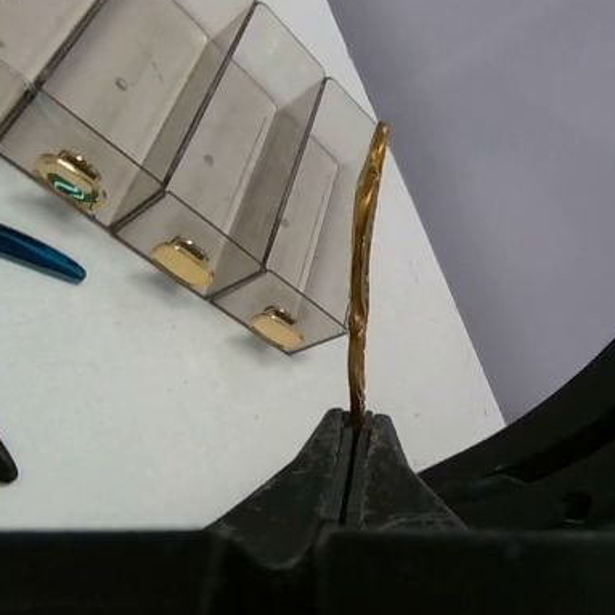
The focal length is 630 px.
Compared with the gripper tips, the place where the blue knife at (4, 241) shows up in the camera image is higher.
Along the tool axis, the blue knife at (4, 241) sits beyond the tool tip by 18 centimeters.
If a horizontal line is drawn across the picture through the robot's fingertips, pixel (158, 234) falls above it.
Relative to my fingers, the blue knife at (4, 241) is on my left.
